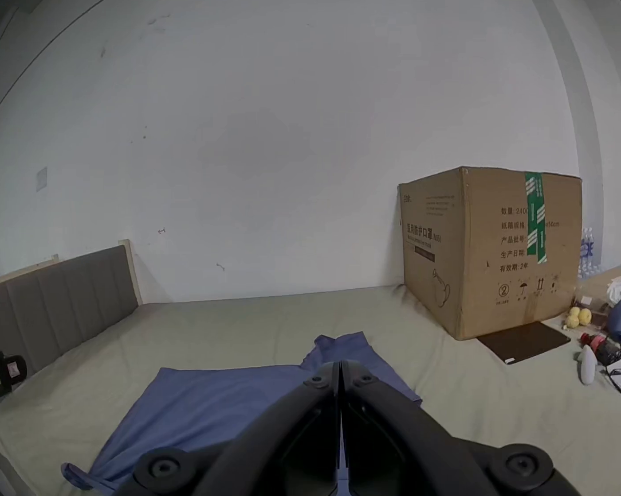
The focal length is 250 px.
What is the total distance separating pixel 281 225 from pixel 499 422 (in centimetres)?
109.7

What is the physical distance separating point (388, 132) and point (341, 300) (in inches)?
32.01

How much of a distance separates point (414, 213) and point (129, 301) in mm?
1508

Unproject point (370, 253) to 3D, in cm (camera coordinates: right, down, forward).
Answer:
(28.5, 2.4, 118.5)

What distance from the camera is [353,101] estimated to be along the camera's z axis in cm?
106.9

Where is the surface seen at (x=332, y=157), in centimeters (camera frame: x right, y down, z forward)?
(9.4, -41.9, 112.4)

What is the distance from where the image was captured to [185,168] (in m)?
1.167

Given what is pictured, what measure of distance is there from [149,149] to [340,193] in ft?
3.506

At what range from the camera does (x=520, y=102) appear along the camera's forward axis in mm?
967

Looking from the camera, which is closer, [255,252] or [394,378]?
[394,378]

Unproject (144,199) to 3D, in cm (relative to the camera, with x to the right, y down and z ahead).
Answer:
(-91.8, -26.6, 119.9)

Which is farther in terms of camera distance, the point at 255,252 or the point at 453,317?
the point at 255,252

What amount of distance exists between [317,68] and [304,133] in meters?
0.357

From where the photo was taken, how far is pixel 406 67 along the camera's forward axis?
1.012m

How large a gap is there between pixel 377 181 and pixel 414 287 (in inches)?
20.44

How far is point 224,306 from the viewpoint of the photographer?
1.126 meters

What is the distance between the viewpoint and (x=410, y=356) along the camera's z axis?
57.8 centimetres

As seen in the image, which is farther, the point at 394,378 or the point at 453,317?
the point at 453,317

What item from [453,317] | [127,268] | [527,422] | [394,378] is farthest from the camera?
[127,268]

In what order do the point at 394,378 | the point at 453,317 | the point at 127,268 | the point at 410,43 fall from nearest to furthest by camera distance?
1. the point at 394,378
2. the point at 453,317
3. the point at 410,43
4. the point at 127,268

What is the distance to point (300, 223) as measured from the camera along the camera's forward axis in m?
1.179

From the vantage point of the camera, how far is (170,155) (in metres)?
1.158

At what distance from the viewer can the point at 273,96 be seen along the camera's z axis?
1089 millimetres
